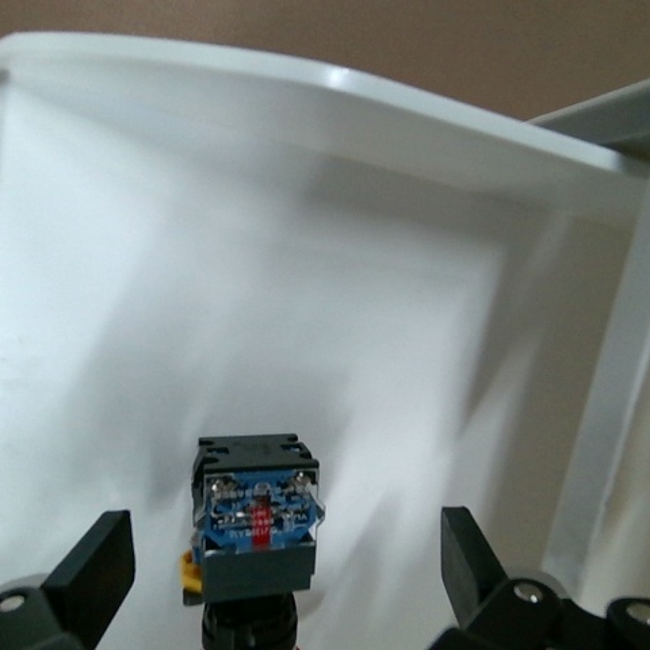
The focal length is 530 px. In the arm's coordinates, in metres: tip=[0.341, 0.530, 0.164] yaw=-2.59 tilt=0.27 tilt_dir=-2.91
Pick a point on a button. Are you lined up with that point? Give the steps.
Button: pixel (257, 523)
Spot straight below the gripper: (286, 517)
Offset right in the picture: about -0.011 m
Offset up in the picture: about 0.008 m
Picture right, in the arm's axes = (cos(yaw), sin(yaw)) = (cos(-2.59), sin(-2.59)) = (-0.852, -0.524)
Picture up, in the arm's axes = (-sin(yaw), cos(yaw)) = (0.524, -0.852)
Move = offset right * picture right + offset up * picture up = -0.011 * (-0.852, -0.524) + 0.008 * (0.524, -0.852) = (0.014, -0.001) m
Goal = tip + move = (0.341, 0.530) + (0.014, -0.001) = (0.355, 0.529) m
Length of the move = sqrt(0.014^2 + (-0.001)^2) = 0.014 m
Lined up (within 0.02 m)? 0.014 < 0.02, so yes
